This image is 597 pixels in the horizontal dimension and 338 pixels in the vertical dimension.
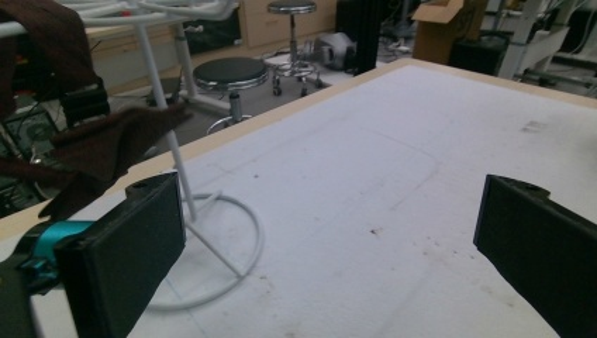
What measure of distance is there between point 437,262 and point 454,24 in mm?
2332

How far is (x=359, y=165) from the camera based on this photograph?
1.283 ft

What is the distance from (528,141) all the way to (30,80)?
2.676m

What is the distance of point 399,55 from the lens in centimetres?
295.4

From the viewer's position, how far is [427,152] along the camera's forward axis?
412 millimetres

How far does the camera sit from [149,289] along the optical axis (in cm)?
7.0

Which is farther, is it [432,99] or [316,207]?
[432,99]

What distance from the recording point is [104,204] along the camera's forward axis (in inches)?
13.20

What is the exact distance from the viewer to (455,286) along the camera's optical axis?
9.85 inches

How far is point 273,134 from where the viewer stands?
18.08 inches

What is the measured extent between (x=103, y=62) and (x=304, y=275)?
1602mm

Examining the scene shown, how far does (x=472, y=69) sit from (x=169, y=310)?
238.5 centimetres

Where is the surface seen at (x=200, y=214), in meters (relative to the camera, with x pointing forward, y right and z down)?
(0.323, -0.104, 0.048)

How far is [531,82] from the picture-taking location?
2.278 meters

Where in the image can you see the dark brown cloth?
(106, 141)

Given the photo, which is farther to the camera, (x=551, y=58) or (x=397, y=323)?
(x=551, y=58)

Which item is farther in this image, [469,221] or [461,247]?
[469,221]

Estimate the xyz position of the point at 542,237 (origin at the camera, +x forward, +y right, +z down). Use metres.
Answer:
(0.069, 0.056, 0.016)
